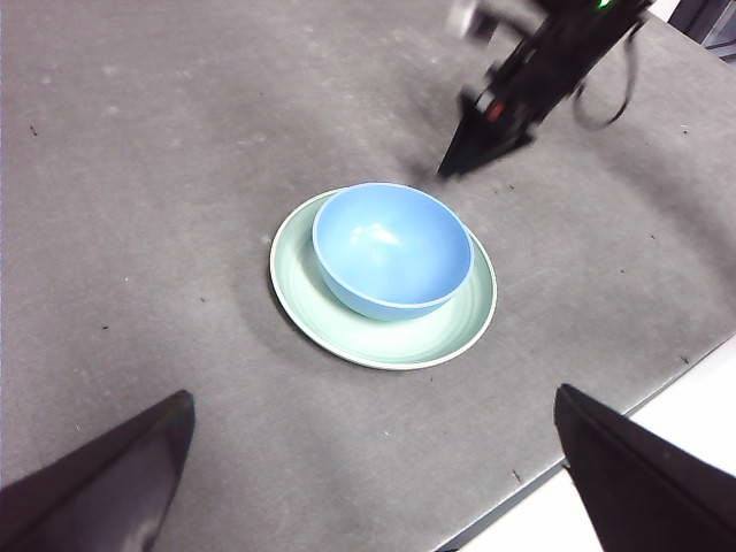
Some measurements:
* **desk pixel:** column 151, row 196
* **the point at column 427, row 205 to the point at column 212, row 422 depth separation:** 12.0 centimetres.
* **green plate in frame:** Yes.
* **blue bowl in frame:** Yes.
